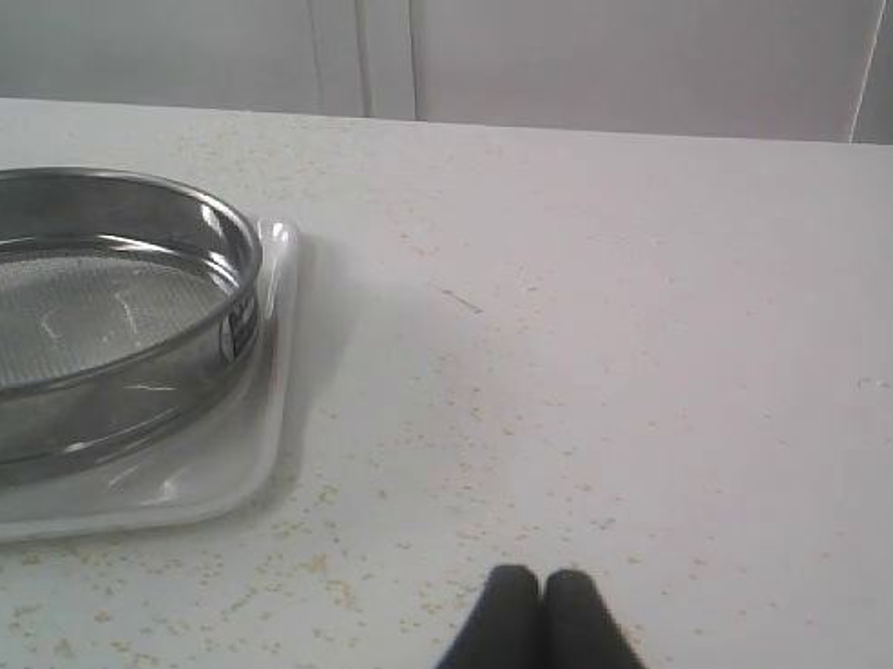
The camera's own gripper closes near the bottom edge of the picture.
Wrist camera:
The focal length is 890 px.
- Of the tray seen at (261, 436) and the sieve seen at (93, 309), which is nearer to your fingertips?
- closer: the tray
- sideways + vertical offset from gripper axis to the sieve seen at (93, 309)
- left by 22.2 cm, then down by 4.5 cm
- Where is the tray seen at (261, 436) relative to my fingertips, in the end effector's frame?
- left by 11.6 cm, then down by 7.6 cm, then forward by 25.2 cm
